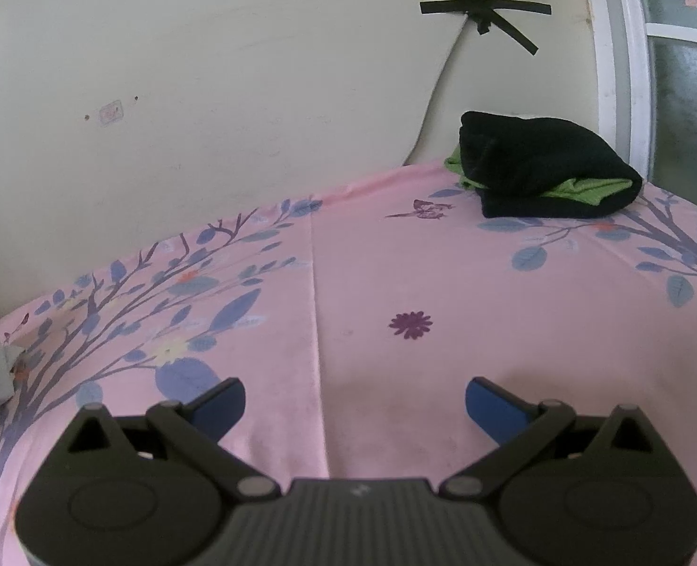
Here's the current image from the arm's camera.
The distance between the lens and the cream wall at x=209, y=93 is three hundred seventy-two millimetres.
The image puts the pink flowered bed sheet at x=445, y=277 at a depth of two hundred fifty-four millimetres.
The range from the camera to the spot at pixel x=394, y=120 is four hundred thirty-seven millimetres.
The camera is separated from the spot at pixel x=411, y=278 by two hundred sixty-two millimetres.
